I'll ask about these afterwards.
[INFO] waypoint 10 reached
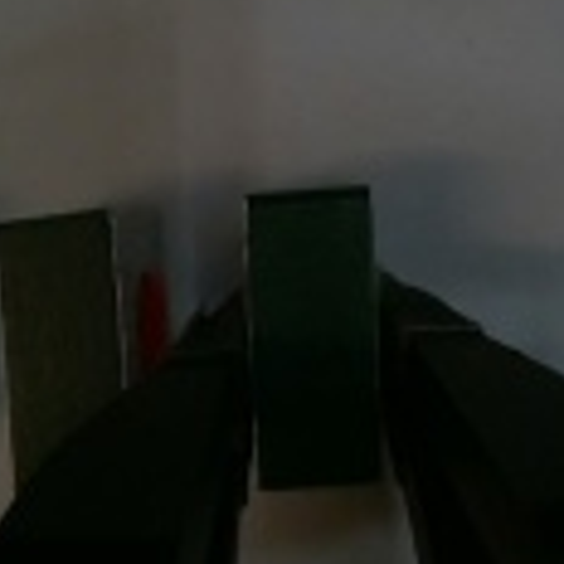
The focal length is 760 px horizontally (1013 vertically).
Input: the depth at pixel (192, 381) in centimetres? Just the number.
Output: 10.5
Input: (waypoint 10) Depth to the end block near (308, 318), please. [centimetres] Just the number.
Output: 12.0
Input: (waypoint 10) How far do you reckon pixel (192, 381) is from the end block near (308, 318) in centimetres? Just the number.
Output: 2.3
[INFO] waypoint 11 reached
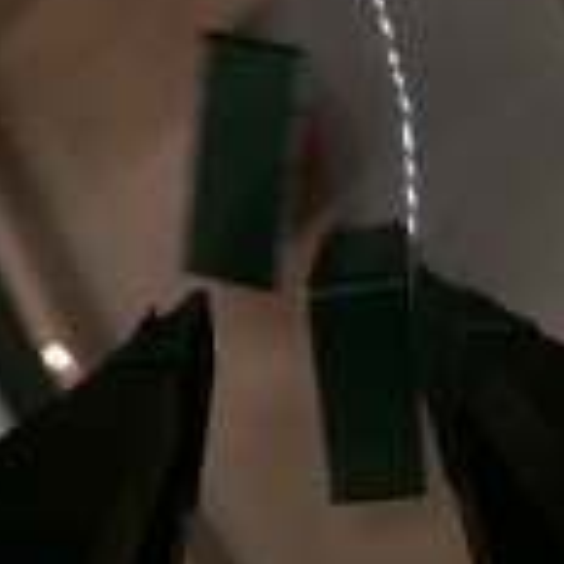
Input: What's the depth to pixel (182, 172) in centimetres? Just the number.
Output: 18.6
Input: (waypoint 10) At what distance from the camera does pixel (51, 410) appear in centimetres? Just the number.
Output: 12.8
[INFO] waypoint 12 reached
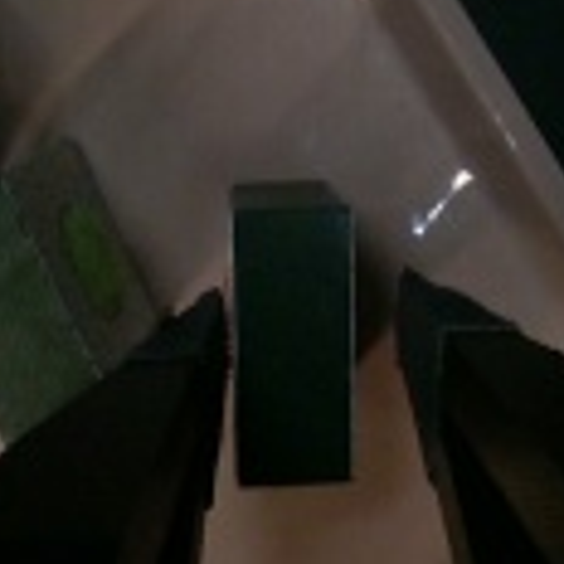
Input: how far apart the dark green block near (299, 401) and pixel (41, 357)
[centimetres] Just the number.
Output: 4.4
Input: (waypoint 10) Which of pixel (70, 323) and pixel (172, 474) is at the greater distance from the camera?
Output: pixel (70, 323)
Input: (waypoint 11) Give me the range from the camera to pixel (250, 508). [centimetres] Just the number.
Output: 19.9
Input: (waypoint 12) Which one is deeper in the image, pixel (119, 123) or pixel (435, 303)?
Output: pixel (119, 123)
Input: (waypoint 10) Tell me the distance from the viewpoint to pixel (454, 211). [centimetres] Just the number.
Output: 15.6
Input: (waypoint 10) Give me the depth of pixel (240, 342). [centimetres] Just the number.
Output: 12.0
